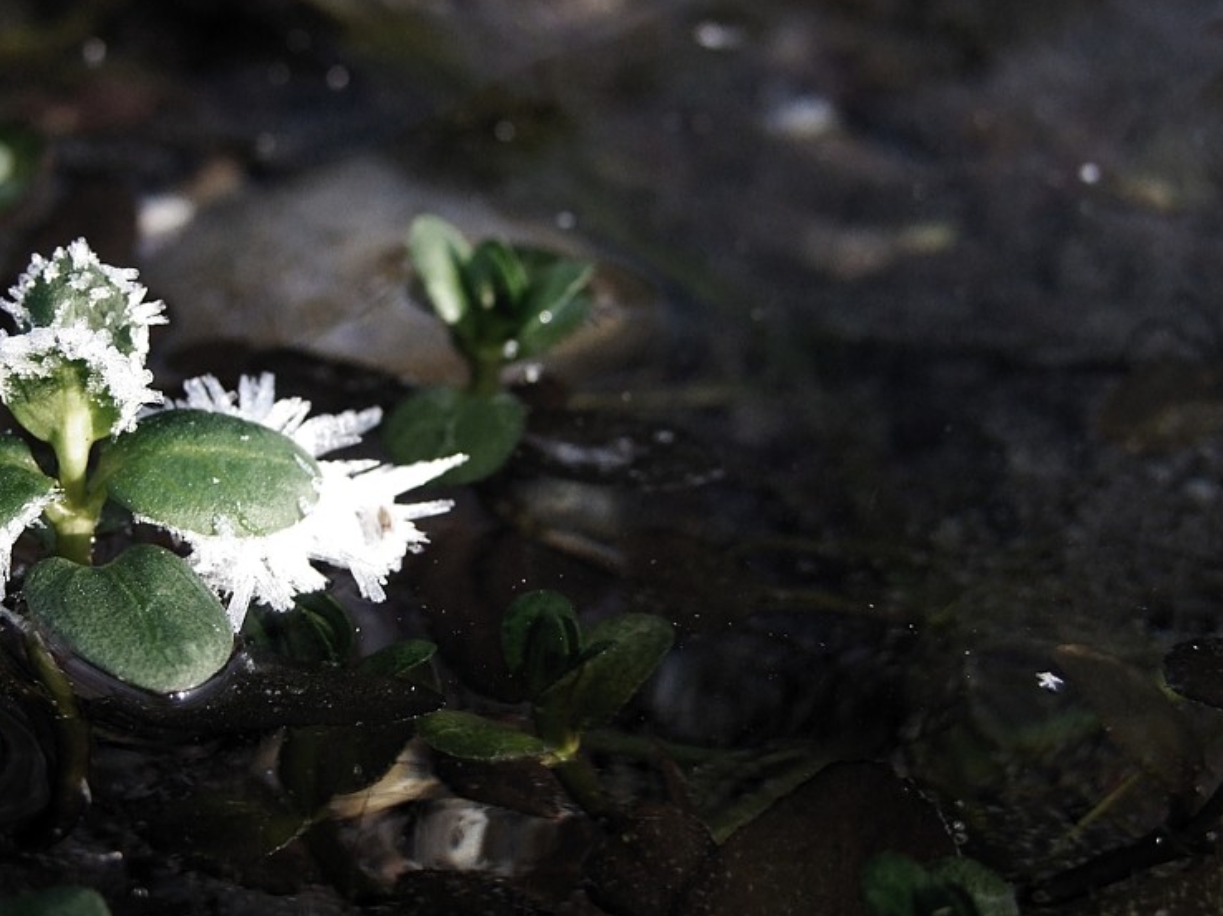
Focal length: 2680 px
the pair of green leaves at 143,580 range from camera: 23.6cm
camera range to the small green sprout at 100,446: 25.6cm
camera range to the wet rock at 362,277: 32.0cm
